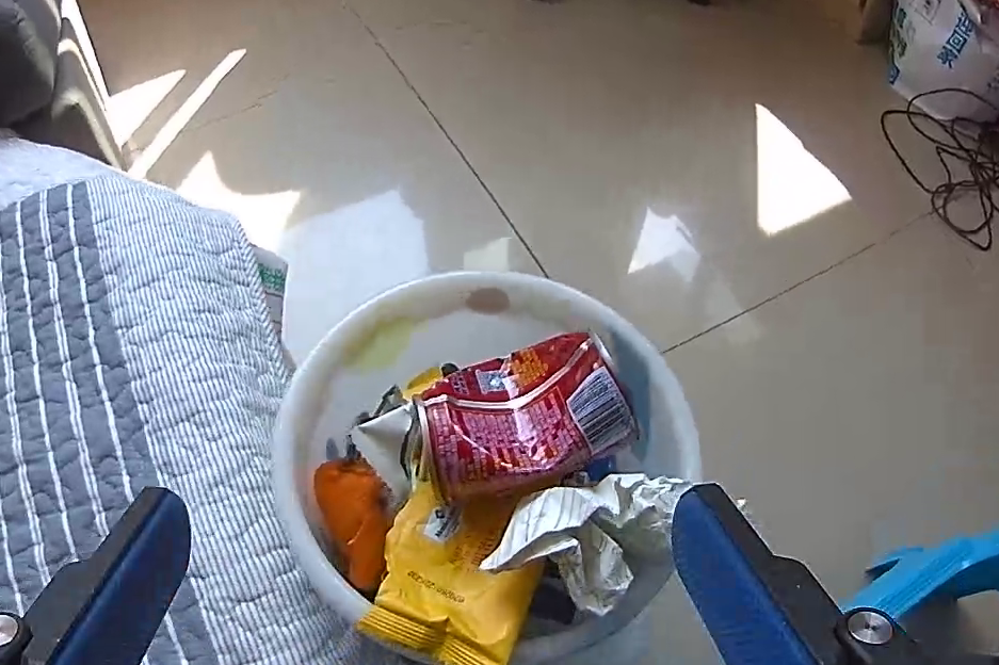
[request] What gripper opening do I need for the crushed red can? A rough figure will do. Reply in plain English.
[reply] The crushed red can has a width of 0.08 metres.
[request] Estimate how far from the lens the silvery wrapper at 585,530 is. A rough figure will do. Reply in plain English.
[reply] The camera's distance to the silvery wrapper at 585,530 comes out to 0.22 metres.
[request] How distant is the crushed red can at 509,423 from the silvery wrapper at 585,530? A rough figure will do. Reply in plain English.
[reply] As the crow flies, the silvery wrapper at 585,530 to the crushed red can at 509,423 is 0.05 metres.
